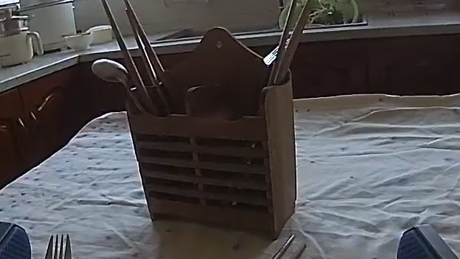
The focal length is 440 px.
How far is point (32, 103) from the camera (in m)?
1.425
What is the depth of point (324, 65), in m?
1.397
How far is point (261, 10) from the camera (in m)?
1.934
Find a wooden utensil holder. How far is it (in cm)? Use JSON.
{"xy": [227, 173], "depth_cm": 39.4}
